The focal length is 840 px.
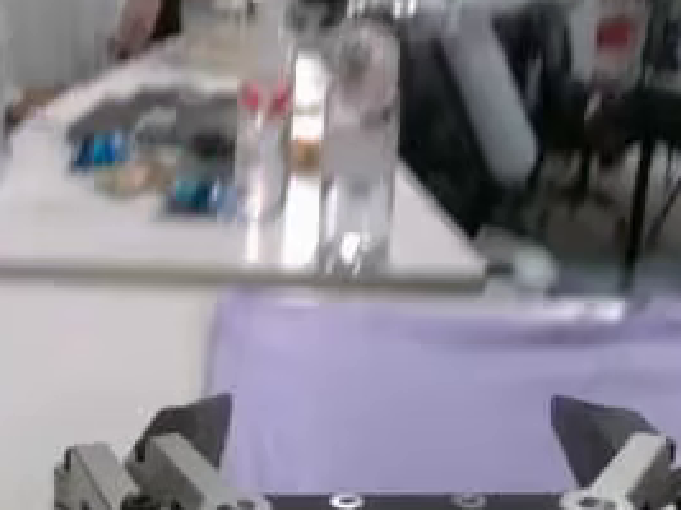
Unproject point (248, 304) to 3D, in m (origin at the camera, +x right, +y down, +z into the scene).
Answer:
(-0.053, 0.028, 0.487)

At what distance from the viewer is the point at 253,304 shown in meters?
0.487

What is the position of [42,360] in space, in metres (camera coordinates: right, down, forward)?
(-0.151, 0.053, 0.427)

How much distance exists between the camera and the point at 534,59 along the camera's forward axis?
7.518 feet

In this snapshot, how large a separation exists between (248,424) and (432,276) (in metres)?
0.208

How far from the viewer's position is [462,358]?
17.21 inches

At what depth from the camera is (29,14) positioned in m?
3.231

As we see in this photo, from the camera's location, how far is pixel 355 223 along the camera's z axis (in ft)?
2.005

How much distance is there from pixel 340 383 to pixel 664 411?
15.2 cm

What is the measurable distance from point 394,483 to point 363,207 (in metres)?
0.314

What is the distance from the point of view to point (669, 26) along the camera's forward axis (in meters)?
2.997

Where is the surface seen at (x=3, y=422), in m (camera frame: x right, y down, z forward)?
(-0.150, 0.074, 0.378)

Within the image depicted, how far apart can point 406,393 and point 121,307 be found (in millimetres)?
178

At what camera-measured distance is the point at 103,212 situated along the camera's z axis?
2.042ft

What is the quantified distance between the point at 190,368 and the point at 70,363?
6.1 cm

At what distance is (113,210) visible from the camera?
0.629m

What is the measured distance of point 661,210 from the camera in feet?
9.808
